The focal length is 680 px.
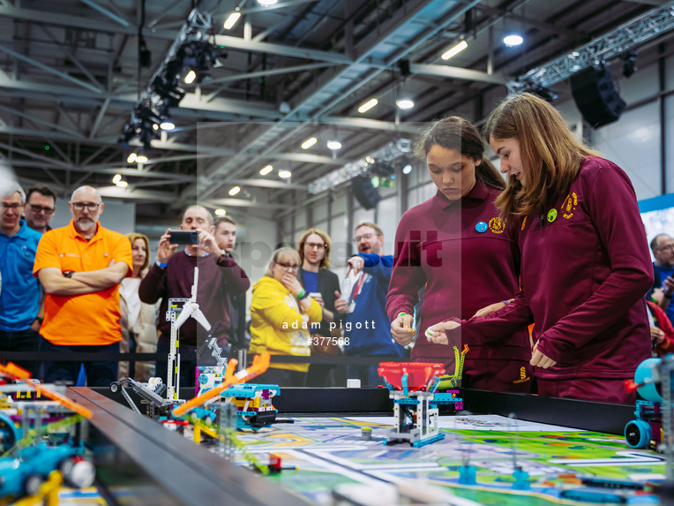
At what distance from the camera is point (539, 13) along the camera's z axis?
8.12m

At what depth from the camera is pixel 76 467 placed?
69 centimetres

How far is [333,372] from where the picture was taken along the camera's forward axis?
8.94 ft

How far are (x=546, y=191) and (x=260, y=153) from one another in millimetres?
1515

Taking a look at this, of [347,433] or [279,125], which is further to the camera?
[279,125]

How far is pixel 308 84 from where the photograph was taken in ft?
32.2

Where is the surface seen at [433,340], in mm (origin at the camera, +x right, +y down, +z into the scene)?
(329, 297, 2306)

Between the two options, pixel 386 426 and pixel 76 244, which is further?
pixel 76 244

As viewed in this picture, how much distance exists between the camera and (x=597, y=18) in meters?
7.98

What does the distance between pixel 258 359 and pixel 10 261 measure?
2.96m

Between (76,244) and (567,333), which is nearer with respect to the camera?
(567,333)

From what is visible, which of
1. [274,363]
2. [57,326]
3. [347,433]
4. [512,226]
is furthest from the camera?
[57,326]

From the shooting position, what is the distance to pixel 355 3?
25.7 ft

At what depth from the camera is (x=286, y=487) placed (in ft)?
2.71

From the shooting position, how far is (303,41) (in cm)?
889

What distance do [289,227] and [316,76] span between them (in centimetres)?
675

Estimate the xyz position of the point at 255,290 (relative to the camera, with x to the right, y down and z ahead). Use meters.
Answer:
(-0.35, 0.16, 2.91)

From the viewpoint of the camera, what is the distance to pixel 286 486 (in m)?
0.84

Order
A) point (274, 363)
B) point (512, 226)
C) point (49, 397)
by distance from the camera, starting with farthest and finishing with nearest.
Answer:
point (274, 363) → point (512, 226) → point (49, 397)

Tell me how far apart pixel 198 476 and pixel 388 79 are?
9.60 m

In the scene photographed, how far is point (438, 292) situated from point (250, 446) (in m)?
1.25

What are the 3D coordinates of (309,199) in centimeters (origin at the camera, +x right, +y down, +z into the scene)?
(-12, -23, 294)

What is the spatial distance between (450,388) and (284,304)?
1003 mm
